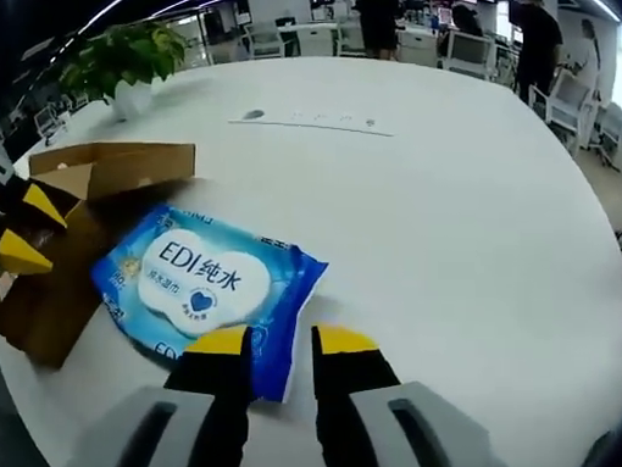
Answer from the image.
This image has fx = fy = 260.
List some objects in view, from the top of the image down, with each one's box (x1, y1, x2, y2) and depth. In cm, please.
1. green potted plant: [60, 21, 185, 119]; 47.7 cm
2. white office chair: [337, 21, 366, 57]; 243.4 cm
3. white office chair: [244, 23, 285, 60]; 275.4 cm
4. white office chair: [296, 29, 334, 56]; 249.0 cm
5. blue wet wipes pack: [91, 205, 327, 401]; 17.4 cm

